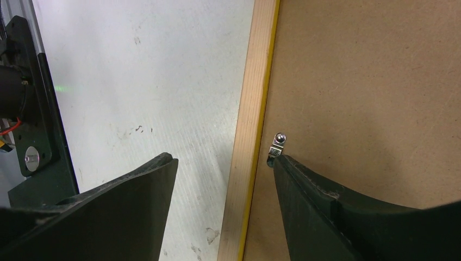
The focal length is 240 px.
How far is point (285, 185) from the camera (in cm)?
12.3
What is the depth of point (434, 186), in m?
0.119
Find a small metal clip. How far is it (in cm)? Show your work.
Pixel: (275, 149)
Endpoints: (270, 167), (281, 133)
Size in pixels = sqrt((281 - 270)**2 + (167 - 133)**2) = 36 px
Real size ~ 2.4 cm
Distance from the camera = focal length * real size / size in pixels = 240 * 2.4 / 36 = 16.0 cm
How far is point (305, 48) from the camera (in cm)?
14.8
